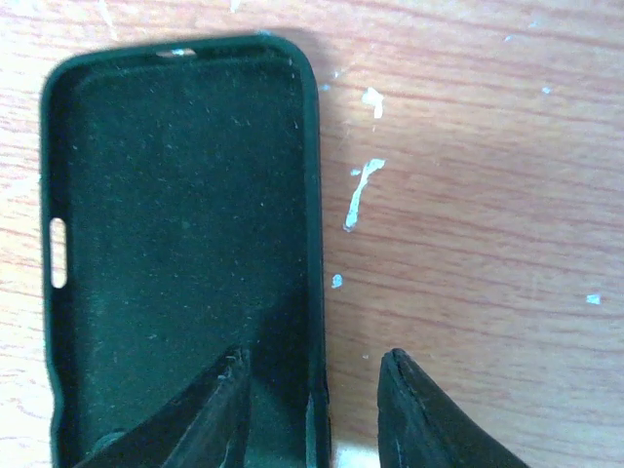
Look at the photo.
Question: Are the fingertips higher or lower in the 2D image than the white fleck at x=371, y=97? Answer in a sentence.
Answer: The fingertips are lower in the 2D image.

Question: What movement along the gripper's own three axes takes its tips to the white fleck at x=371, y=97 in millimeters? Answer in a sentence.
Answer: 14 millimeters right, 58 millimeters up and 36 millimeters forward to get there.

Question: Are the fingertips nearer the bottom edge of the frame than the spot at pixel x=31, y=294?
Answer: Yes.

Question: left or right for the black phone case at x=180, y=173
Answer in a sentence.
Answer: The answer is left.

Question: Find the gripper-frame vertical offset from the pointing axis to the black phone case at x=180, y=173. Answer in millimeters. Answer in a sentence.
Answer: For the arm to point straight at the black phone case at x=180, y=173, its up/down shift in the gripper frame is 39 millimeters up.

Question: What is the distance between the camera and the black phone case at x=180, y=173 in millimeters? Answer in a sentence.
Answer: The camera is 106 millimeters from the black phone case at x=180, y=173.

